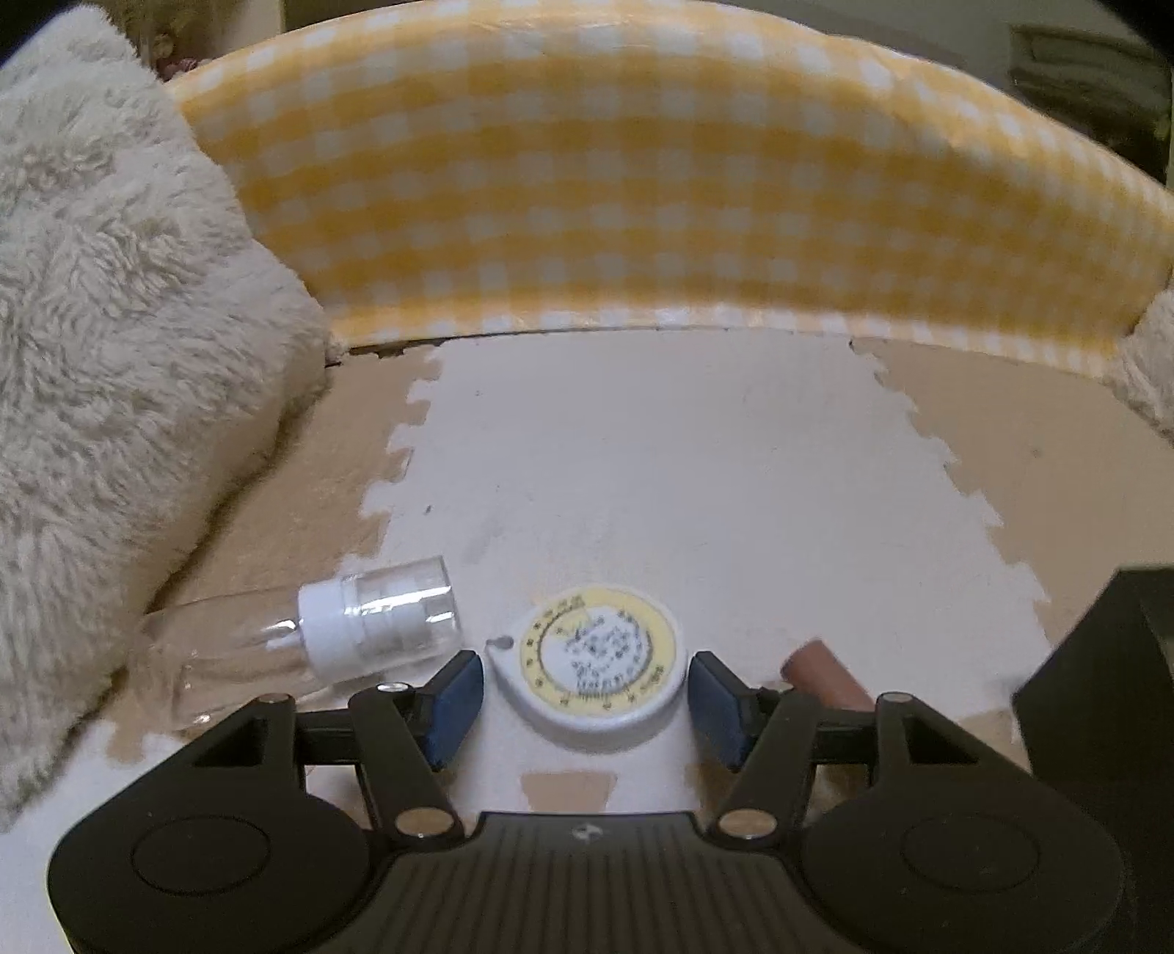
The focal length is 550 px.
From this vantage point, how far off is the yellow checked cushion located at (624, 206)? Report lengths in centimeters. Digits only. 28.1
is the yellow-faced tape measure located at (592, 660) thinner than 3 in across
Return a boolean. true
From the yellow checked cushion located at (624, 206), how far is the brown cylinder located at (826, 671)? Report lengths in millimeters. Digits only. 276
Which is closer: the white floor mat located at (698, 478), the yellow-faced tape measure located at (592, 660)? yellow-faced tape measure
